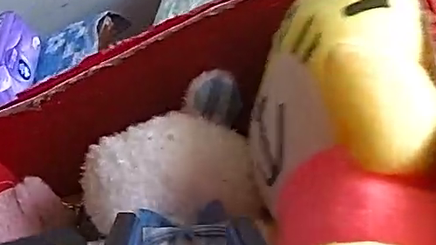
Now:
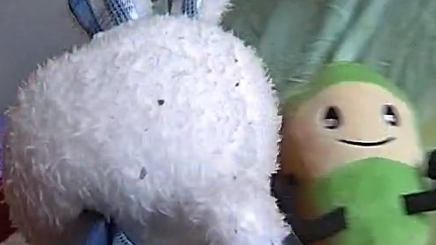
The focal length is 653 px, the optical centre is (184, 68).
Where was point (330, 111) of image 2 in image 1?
out of view
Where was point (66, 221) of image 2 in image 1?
moved
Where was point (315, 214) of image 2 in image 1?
out of view
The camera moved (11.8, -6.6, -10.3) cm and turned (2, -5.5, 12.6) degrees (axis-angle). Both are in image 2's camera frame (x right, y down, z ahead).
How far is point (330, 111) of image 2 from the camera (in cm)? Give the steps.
Same point in image 1: out of view, so can't triangulate
Estimated depth ≈ 32.6 cm
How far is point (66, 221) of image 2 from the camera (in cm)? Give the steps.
Same point in image 1: it moved, so can't triangulate
Estimated depth ≈ 13.0 cm
